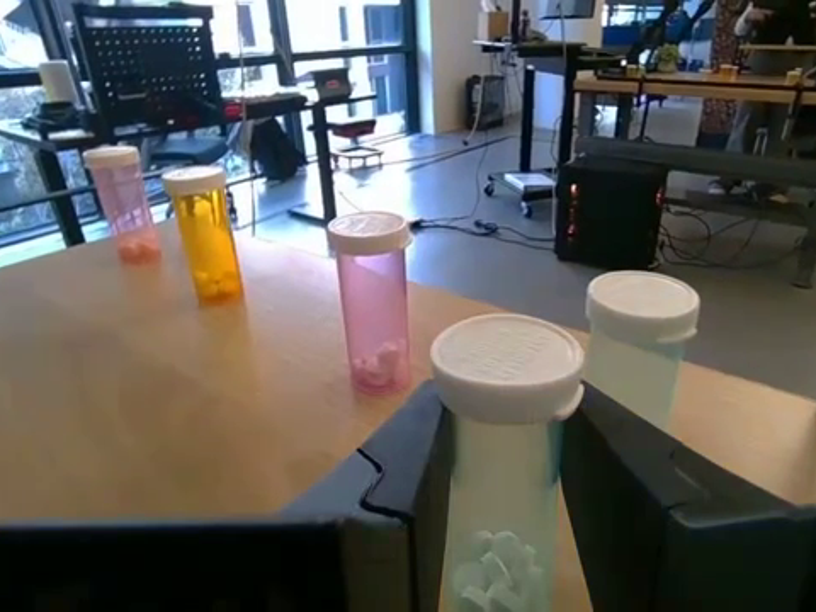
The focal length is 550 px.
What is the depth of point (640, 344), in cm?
12.8
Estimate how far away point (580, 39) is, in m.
3.215
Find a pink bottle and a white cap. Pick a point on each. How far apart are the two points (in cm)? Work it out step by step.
Pink bottle: pixel (369, 235), depth ≈ 17.6 cm
White cap: pixel (505, 356), depth ≈ 9.3 cm
Offset across the image ≈ 4.7 cm
Depth offset = 17.6 − 9.3 = 8.3 cm
Total distance = √(offset across the image² + depth offset²) = √(4.7² + 8.3²) = 9.5 cm
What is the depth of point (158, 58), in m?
1.944
